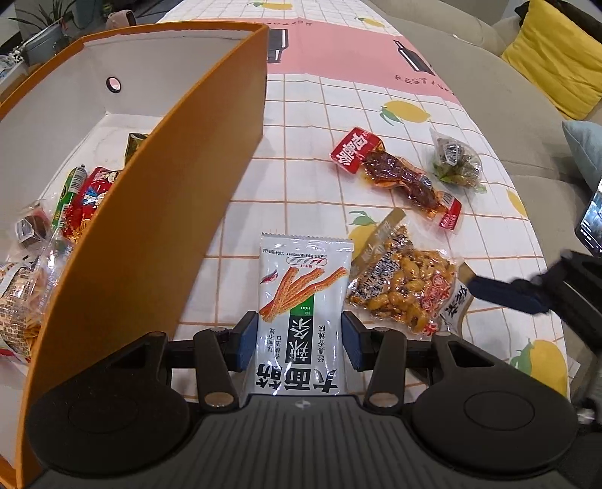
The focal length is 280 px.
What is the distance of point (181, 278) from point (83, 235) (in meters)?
0.094

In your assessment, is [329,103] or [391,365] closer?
[391,365]

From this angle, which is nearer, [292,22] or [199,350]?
[199,350]

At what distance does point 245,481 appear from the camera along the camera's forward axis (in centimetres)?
3.7

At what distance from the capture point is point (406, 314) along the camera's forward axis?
175 mm

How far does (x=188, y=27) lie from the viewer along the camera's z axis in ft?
0.515

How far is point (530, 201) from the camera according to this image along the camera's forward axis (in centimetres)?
29.9

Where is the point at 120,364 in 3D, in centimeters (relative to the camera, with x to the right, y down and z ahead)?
(-5.7, 3.5, 7.0)

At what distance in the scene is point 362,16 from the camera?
0.529 meters

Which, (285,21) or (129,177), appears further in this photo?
(285,21)

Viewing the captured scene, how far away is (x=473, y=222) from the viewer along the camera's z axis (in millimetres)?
243

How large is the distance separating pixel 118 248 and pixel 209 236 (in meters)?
0.104

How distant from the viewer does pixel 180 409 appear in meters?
0.054

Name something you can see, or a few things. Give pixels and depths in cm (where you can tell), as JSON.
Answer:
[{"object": "yellow cushion", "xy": [556, 56]}, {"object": "grey sofa", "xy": [489, 86], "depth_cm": 44.5}]

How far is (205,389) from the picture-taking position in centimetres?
6.4

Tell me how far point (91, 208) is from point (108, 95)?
0.165 meters

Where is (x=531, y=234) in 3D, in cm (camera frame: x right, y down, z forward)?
(27.2, -2.1, 25.1)

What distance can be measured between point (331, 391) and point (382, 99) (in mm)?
341
